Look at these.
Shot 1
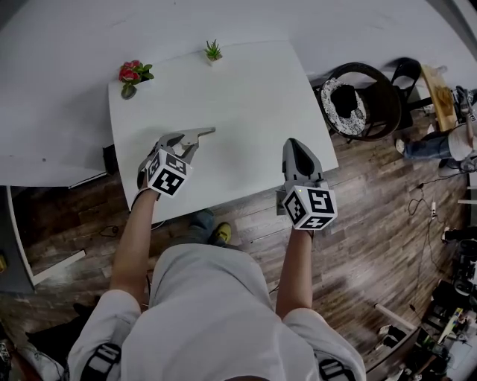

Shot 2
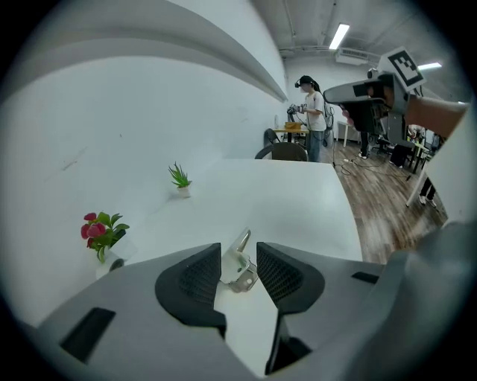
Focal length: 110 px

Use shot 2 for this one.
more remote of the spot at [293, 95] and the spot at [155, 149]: the spot at [293, 95]
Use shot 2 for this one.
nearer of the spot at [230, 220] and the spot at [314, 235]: the spot at [314, 235]
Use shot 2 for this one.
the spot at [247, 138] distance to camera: 103.2 cm
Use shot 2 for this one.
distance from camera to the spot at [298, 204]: 29.3 cm
